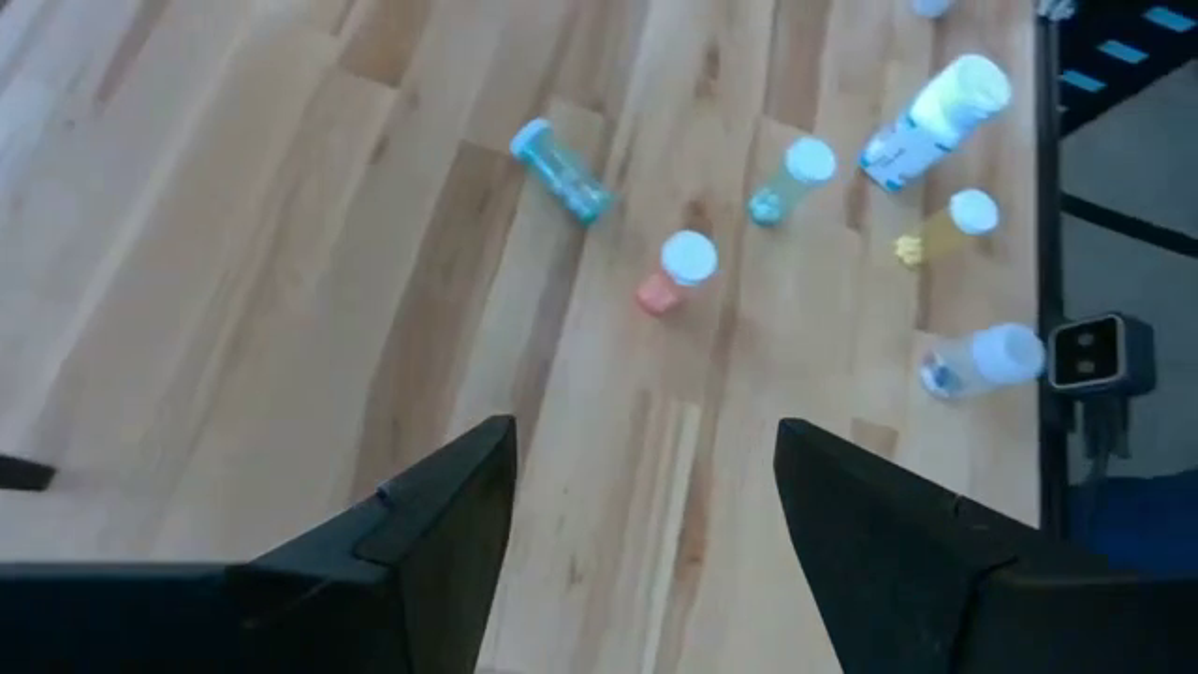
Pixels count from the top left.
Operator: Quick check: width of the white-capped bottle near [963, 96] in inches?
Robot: 1.5 inches
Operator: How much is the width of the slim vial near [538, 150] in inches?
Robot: It measures about 1.1 inches.
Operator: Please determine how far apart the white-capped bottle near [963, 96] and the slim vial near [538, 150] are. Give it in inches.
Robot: That's roughly 9.8 inches.
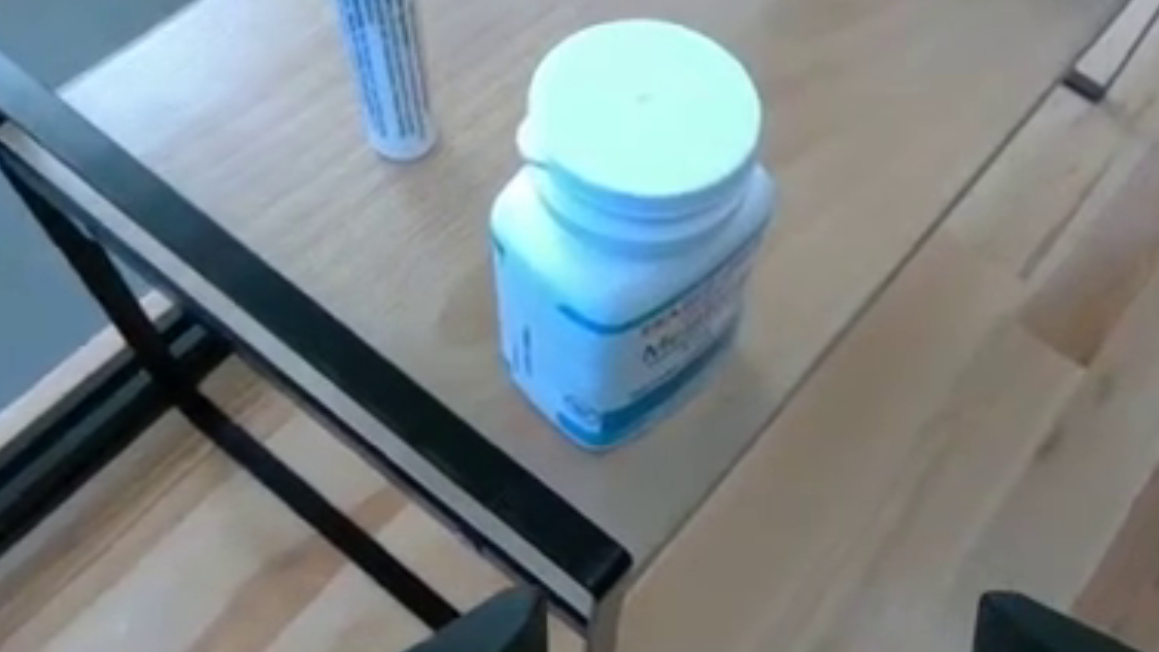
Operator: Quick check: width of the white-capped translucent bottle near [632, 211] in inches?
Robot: 1.9 inches
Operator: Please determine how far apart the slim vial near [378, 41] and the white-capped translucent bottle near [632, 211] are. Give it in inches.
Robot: That's roughly 4.0 inches.
